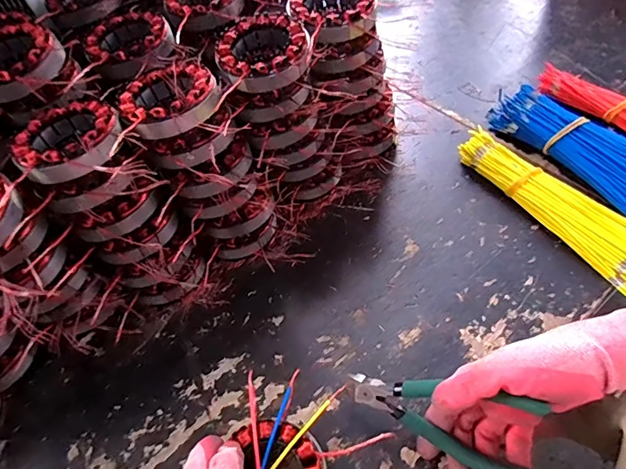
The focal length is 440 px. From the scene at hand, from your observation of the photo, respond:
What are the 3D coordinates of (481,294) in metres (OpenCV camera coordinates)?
(0.164, 0.059, 0.428)

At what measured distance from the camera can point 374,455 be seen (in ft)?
1.16

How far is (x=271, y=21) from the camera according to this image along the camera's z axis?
0.43 metres

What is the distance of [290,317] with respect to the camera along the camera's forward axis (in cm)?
44.4

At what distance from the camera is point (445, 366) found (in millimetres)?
388

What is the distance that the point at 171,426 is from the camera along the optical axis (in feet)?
1.28

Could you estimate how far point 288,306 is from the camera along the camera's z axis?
0.45m

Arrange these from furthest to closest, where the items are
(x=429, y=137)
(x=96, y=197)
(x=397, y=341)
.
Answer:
(x=429, y=137) > (x=397, y=341) > (x=96, y=197)

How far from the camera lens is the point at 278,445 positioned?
34.1cm

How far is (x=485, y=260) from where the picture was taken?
45.1 centimetres

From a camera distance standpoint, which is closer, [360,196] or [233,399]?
[233,399]

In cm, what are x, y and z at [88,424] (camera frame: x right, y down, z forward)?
(-20.2, 17.2, 40.5)

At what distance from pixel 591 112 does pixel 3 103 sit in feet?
2.13

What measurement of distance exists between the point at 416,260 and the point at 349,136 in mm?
167

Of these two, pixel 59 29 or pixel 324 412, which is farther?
pixel 59 29

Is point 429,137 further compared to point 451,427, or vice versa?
point 429,137

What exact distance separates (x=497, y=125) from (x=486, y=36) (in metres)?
0.24

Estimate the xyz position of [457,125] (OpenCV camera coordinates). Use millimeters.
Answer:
(190, -143, 579)

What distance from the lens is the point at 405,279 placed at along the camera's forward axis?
1.488ft

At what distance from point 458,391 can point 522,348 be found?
50mm

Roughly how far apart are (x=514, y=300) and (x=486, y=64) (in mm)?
397

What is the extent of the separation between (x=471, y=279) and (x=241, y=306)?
0.768 ft

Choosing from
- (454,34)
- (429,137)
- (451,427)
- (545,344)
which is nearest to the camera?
(545,344)
